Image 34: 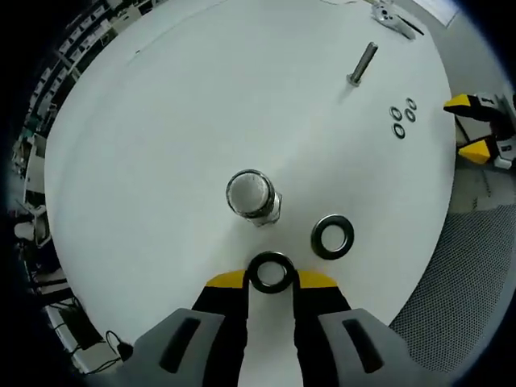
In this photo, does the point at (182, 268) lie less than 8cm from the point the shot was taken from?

No.

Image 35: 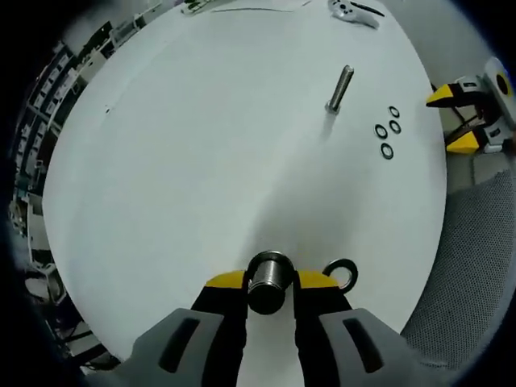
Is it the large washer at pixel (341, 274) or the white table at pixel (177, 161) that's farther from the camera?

The white table.

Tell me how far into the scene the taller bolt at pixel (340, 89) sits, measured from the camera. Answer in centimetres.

12.6cm.

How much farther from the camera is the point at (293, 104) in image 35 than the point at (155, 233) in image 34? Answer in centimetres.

3.4cm.

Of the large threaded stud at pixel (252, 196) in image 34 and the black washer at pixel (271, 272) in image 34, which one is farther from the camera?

The black washer.

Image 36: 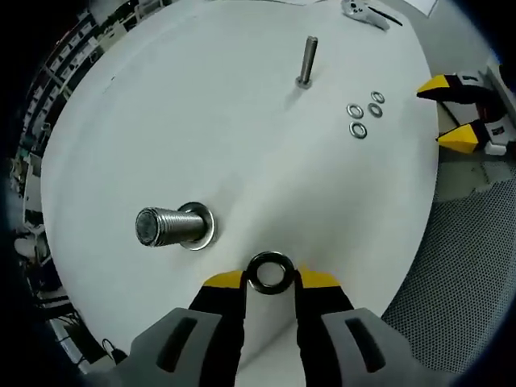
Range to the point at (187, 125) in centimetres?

14.7cm.

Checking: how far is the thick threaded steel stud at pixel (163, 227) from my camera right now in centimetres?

7.0cm.

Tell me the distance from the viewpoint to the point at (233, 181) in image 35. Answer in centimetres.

15.3cm.

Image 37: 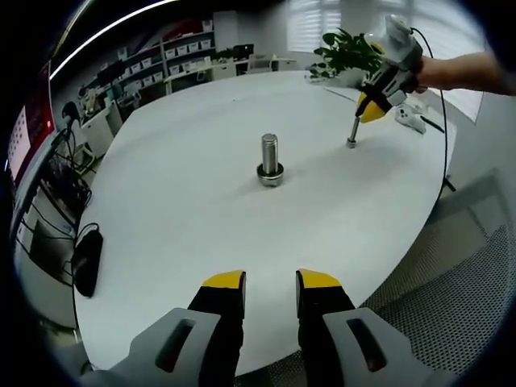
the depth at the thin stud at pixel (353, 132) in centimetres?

27.1cm.

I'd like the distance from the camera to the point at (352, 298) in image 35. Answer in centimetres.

12.8cm.

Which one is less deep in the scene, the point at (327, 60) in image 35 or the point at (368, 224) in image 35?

The point at (368, 224) in image 35.

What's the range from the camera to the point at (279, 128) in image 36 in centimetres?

14.2cm.

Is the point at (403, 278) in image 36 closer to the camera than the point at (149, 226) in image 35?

Yes.

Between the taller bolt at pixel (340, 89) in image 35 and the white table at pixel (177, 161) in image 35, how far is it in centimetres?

17.9cm.

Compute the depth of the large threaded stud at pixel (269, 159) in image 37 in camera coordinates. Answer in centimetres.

20.9cm.

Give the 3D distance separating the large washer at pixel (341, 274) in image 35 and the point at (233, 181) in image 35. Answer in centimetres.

13.1cm.

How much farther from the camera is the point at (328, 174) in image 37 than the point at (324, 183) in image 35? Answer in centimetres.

9.7cm.

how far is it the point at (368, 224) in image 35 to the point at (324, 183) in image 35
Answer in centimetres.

5.9cm.

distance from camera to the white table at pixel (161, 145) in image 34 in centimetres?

14.0cm.

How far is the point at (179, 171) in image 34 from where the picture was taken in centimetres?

13.7cm.

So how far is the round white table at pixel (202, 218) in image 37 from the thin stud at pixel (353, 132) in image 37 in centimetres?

28.9cm.

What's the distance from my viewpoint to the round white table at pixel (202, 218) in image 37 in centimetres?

20.2cm.

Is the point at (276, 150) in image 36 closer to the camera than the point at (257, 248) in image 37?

Yes.

